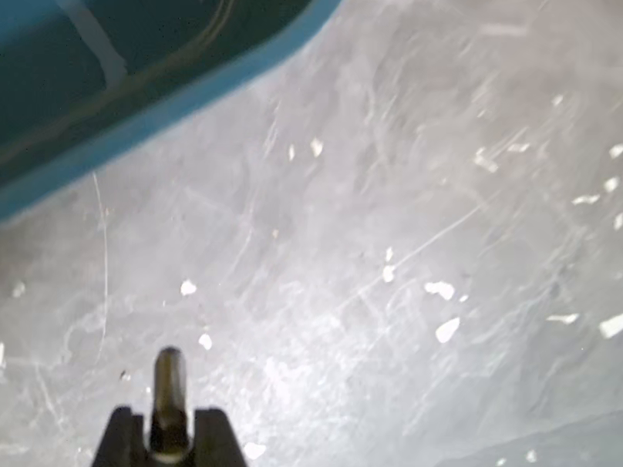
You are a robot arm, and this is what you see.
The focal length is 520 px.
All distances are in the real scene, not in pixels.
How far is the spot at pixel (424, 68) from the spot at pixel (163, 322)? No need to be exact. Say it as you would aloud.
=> Thirteen centimetres.
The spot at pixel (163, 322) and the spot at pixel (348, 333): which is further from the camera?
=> The spot at pixel (348, 333).
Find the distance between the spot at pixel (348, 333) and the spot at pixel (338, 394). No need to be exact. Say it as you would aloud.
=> Two centimetres.
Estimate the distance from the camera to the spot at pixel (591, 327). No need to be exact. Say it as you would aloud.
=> Twenty-four centimetres.
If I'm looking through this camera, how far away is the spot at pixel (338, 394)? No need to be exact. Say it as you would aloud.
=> Twenty centimetres.
